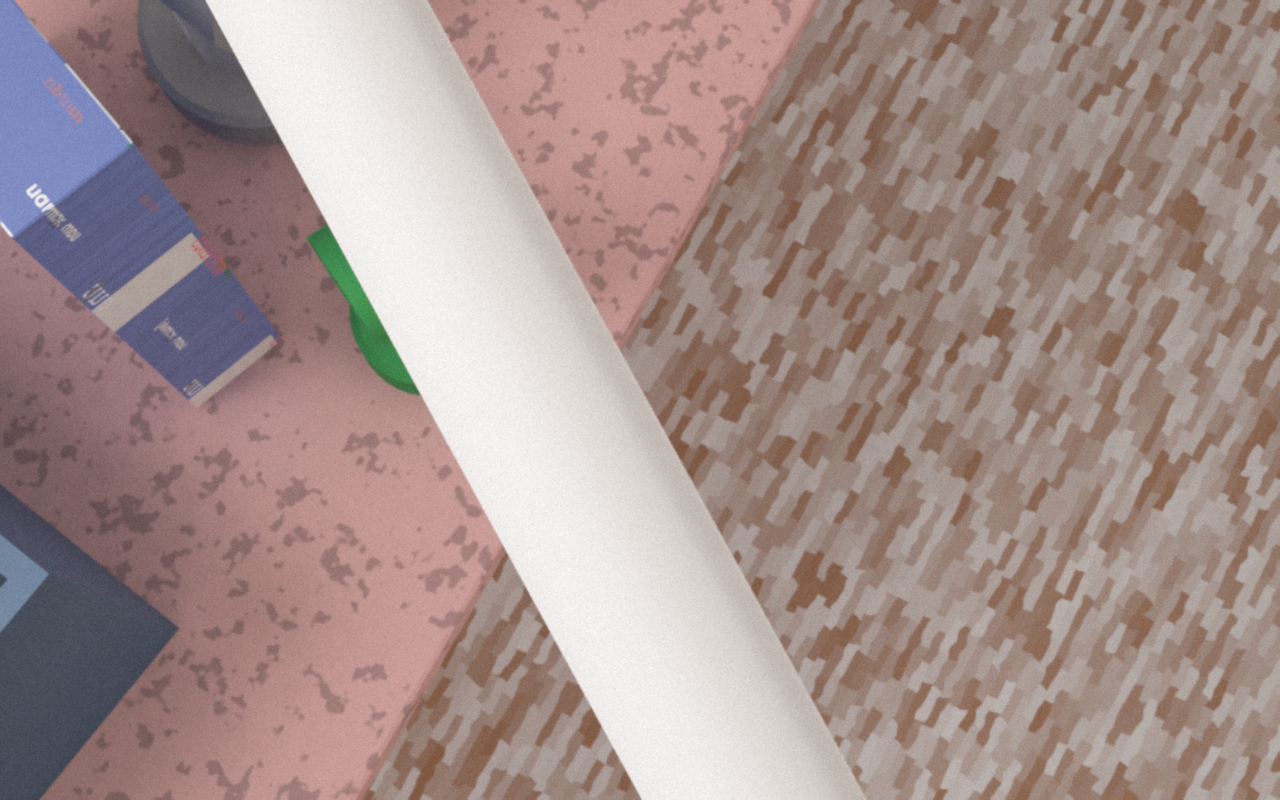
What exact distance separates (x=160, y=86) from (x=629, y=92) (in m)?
0.228

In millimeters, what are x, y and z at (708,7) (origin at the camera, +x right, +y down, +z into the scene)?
(34, -197, 1052)

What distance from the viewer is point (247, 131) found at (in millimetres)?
1014

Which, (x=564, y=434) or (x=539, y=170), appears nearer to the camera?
(x=564, y=434)

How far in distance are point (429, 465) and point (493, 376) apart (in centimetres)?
57.6

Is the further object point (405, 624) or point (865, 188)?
point (865, 188)

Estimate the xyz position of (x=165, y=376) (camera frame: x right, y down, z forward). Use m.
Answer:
(-0.213, -0.011, 0.944)

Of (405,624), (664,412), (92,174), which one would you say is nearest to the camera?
(92,174)

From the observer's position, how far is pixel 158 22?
3.331 ft

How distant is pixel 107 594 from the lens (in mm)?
876

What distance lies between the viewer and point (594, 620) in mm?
437

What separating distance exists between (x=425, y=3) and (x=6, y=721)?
498mm

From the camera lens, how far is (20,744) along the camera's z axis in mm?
890

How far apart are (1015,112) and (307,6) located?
1.372m

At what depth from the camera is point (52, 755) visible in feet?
3.102

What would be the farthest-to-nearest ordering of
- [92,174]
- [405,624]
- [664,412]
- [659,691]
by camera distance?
[664,412] → [405,624] → [92,174] → [659,691]

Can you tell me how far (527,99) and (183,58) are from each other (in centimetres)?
16.8

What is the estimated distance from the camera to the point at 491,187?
44.2 centimetres

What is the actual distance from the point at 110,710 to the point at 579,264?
0.307 metres

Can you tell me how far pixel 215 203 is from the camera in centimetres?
103.3

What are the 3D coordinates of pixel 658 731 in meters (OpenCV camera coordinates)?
(0.004, 0.069, 0.436)

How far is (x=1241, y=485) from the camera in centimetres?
168.4

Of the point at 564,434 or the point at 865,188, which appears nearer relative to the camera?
the point at 564,434
